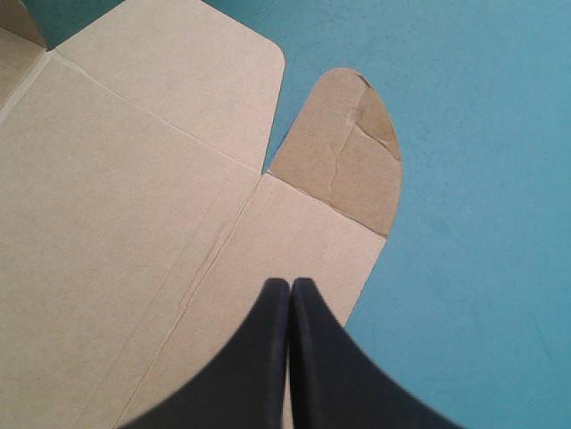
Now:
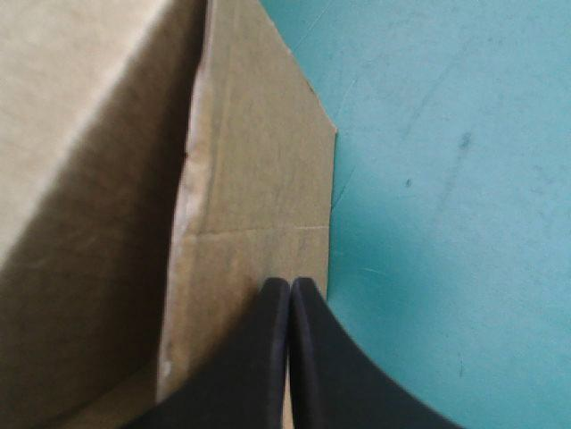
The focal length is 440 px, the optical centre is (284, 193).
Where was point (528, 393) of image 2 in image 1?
[423, 279]
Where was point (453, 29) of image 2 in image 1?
[362, 30]
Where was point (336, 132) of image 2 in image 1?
[280, 93]
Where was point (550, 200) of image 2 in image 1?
[429, 143]
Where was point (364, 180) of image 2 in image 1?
[301, 128]
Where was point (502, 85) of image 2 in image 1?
[395, 68]
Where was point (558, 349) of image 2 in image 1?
[442, 245]
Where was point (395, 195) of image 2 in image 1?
[324, 139]
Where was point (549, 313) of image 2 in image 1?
[433, 220]
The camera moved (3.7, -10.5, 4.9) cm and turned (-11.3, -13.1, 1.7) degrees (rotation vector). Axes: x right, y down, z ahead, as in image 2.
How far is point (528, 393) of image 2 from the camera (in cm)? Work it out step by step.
Same point in image 1: (423, 279)
Lens distortion: small
Without the rotation = (423, 279) rotated by (11.3, 13.1, -1.7) degrees = (542, 189)
Shift in y = 189 - 393 = -204 px
Pixels from centre = 189 - 193 = -4 px
Depth = (focal length * move down - pixels from centre * move ahead) / shift = (440 * (-10.5) - (-4) * 4.9) / (-204) = (-4620 - (-19.6)) / (-204) = -4600.4 / (-204) = 22.6 cm
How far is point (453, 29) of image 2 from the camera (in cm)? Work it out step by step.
Same point in image 1: (362, 30)
Lens distortion: small
Without the rotation = (362, 30) rotated by (11.3, 13.1, -1.7) degrees = (480, -100)
Shift in y = -100 - 29 = -129 px
Pixels from centre = -100 - 193 = -293 px
Depth = (focal length * move down - pixels from centre * move ahead) / shift = (440 * (-10.5) - (-293) * 4.9) / (-129) = (-4620 - (-1435.7)) / (-129) = -3184.3 / (-129) = 24.7 cm
